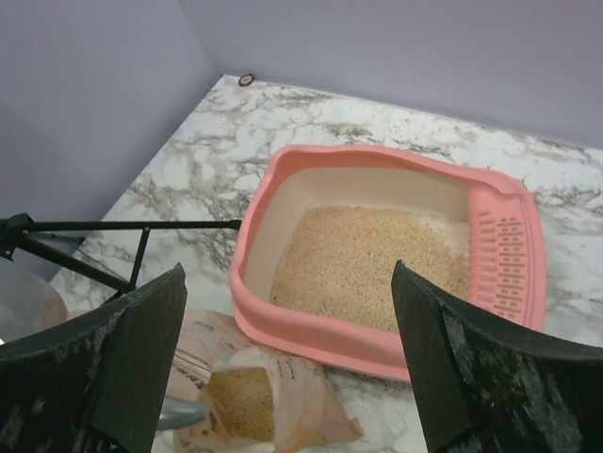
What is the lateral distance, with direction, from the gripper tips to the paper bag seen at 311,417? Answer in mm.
14 mm right
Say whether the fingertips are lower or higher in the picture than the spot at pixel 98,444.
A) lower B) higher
B) higher
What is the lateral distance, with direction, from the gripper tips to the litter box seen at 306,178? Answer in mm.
13 mm right
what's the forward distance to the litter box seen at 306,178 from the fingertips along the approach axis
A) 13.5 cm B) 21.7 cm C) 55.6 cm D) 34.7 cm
D) 34.7 cm
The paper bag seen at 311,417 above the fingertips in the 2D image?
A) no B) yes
A) no
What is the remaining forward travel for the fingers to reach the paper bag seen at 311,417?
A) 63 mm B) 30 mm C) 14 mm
C) 14 mm
